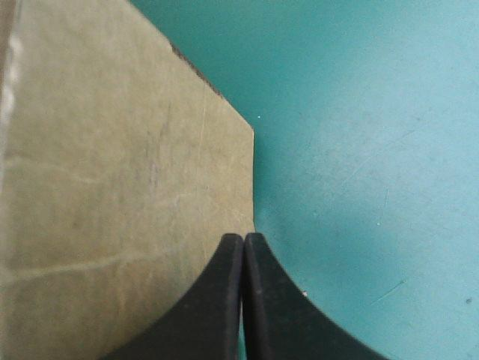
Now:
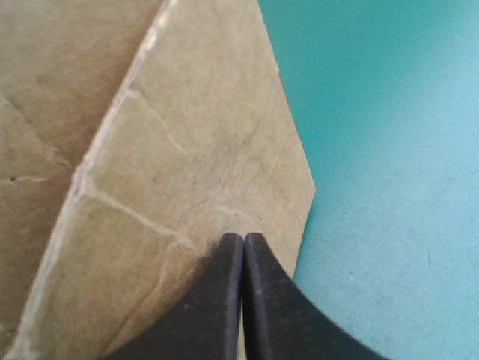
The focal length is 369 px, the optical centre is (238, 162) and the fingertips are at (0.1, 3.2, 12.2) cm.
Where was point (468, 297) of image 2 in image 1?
[416, 230]
